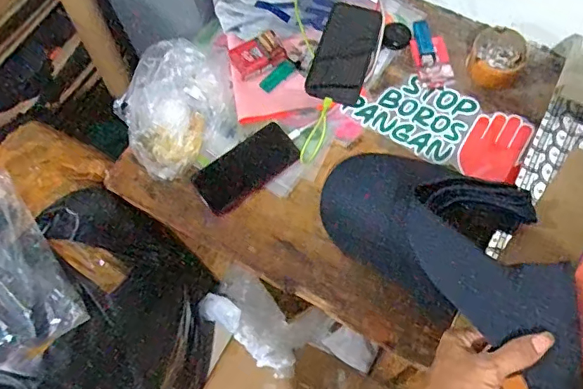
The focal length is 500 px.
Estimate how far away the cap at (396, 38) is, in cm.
79.8
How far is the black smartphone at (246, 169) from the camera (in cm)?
71.3
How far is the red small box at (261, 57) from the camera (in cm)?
78.4
